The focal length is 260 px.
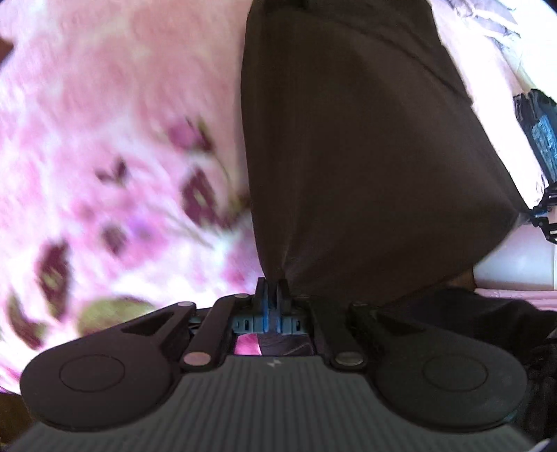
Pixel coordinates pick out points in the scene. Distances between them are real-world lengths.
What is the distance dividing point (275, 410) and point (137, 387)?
34 mm

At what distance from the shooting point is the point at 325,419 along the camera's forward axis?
0.143 feet

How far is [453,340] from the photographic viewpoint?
0.198ft

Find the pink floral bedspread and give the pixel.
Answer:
(104, 155)

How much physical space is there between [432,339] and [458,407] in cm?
2.8

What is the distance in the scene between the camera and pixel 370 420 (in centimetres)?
4.2

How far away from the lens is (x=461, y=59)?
0.474 metres

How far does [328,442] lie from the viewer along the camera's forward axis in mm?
37

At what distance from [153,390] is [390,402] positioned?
56 mm

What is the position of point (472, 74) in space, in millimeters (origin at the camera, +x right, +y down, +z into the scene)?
(546, -430, 481)

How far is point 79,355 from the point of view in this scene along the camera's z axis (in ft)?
0.166

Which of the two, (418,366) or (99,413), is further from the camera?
(418,366)

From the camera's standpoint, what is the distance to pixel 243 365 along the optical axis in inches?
2.38

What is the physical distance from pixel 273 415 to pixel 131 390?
0.113 feet

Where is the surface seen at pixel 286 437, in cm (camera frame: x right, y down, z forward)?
(0.1, 4.1, 3.9)

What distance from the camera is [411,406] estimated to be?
1.70 inches

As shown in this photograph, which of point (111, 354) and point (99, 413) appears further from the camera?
point (111, 354)

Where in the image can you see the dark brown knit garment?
(366, 155)
